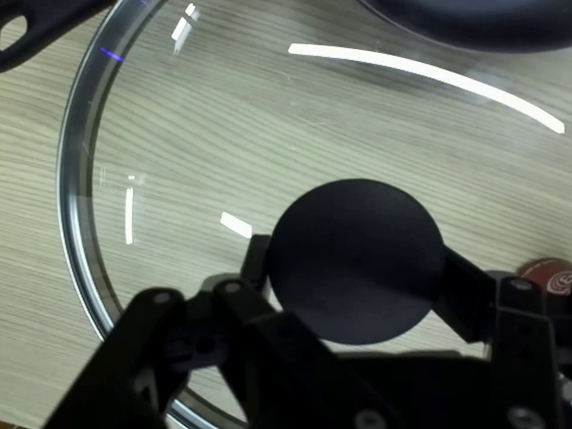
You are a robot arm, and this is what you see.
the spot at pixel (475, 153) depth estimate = 33.2 cm
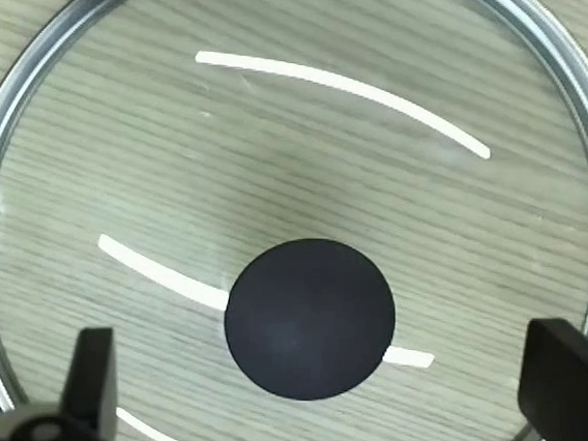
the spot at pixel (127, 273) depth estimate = 32.0 cm
